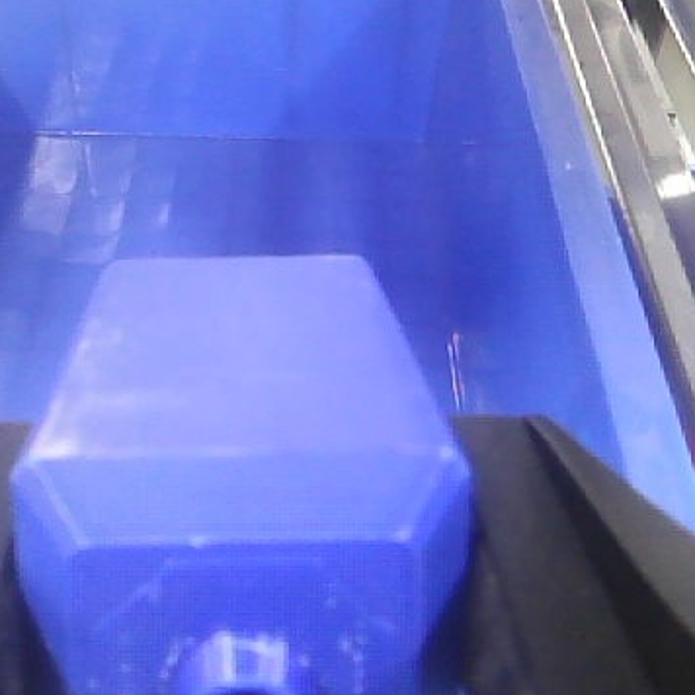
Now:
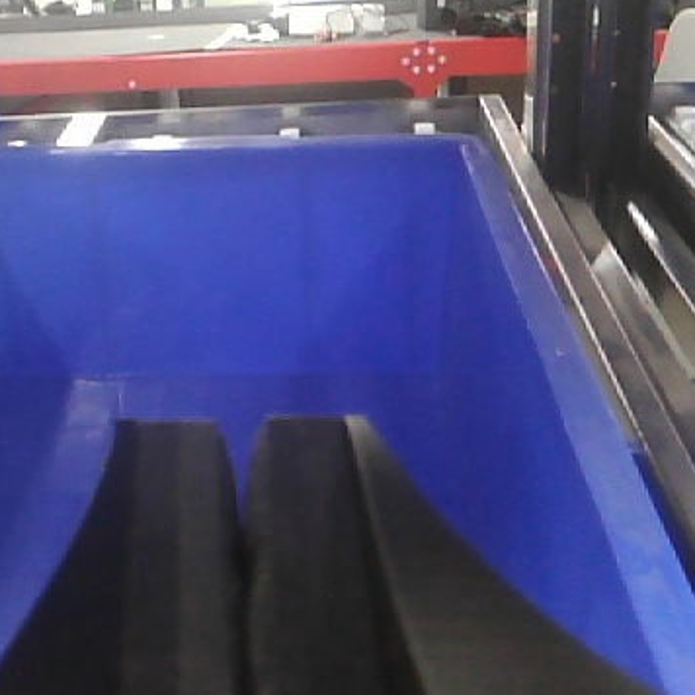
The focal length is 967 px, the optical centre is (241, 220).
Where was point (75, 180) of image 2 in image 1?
out of view
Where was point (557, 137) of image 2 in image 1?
out of view
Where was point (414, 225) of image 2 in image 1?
out of view
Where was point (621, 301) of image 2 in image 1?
[621, 63]
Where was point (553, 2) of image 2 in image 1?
out of view
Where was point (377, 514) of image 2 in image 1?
on the gripper
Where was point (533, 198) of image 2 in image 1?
out of view
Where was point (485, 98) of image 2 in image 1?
out of view
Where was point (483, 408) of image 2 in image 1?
[470, 195]
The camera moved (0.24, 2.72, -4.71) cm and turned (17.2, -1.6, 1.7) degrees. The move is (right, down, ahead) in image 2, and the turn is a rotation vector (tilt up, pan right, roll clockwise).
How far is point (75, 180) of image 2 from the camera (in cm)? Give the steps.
Match in image 1: out of view, so can't triangulate
Estimated depth ≈ 60.8 cm
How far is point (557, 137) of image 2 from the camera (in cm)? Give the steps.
Match in image 1: out of view, so can't triangulate
Estimated depth ≈ 91.4 cm
